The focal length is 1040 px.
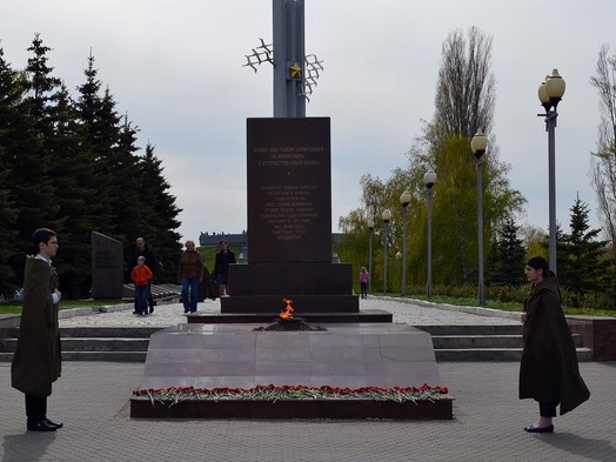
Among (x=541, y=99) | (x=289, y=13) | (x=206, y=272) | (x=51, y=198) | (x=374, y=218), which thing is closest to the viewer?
(x=541, y=99)

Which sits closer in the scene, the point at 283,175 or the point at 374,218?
the point at 283,175

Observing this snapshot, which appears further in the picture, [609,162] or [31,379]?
[609,162]

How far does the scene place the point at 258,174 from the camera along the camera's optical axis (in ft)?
61.1

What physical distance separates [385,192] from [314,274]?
51.0 m

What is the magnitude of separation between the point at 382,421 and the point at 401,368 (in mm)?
1115

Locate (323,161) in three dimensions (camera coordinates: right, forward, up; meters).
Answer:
(0.29, 18.64, 1.25)

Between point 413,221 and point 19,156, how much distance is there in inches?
1035

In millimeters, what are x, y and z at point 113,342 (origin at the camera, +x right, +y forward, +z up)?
(-3245, 17280, -1862)

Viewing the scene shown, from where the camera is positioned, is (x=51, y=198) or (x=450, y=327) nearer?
(x=450, y=327)

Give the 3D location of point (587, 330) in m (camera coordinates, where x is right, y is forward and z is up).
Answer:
(4.63, 17.26, -1.65)

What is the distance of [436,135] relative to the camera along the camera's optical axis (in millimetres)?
61409

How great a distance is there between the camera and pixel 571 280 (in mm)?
45061

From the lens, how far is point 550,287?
9.99 metres

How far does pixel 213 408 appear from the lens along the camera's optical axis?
1085 cm

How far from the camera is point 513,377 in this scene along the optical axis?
568 inches

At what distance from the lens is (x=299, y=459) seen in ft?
27.7

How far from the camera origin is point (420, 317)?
885 inches

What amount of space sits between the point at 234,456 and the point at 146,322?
41.0 feet

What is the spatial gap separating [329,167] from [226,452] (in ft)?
33.9

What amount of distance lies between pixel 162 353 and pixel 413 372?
2866 mm

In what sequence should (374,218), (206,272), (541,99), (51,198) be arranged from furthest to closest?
1. (374,218)
2. (51,198)
3. (206,272)
4. (541,99)

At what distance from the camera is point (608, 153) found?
46.0 m
